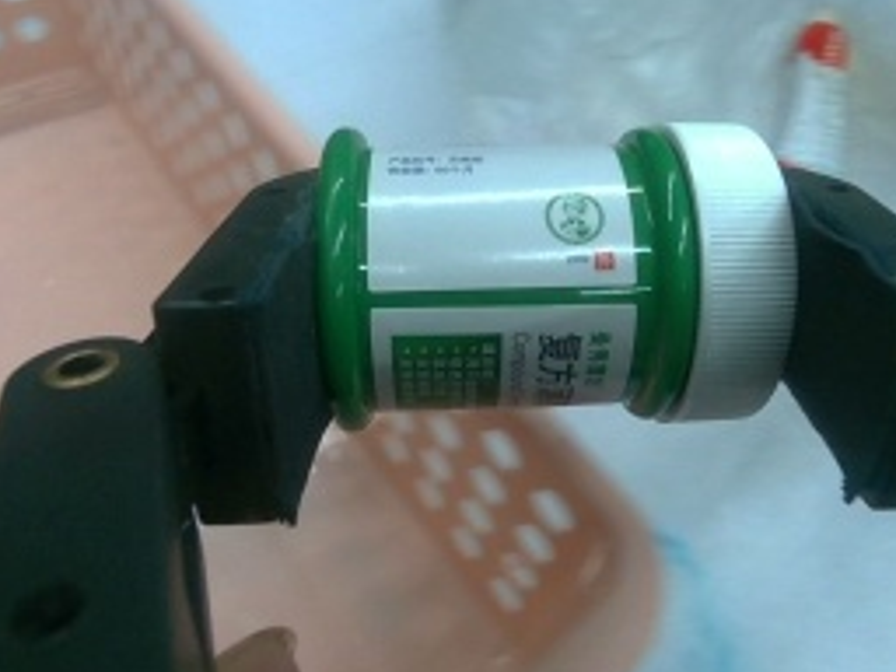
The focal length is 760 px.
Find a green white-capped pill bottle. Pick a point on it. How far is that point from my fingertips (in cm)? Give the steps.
Where the fingertips would meet: pixel (545, 240), depth ≈ 10.8 cm
Green white-capped pill bottle: pixel (554, 274), depth ≈ 8.2 cm
Forward = object depth - fingertip depth = 8.2 - 10.8 = -2.6 cm
Right of the fingertips ≈ 0.0 cm
Down from the fingertips ≈ 0.5 cm
Distance = √(forward² + right² + down²) = √((-2.6)² + 0.0² + 0.5²) = 2.6 cm
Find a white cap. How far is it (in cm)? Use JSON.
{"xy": [740, 194], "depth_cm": 8.5}
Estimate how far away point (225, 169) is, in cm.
20.6
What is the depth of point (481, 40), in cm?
33.4
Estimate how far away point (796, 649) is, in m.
0.199
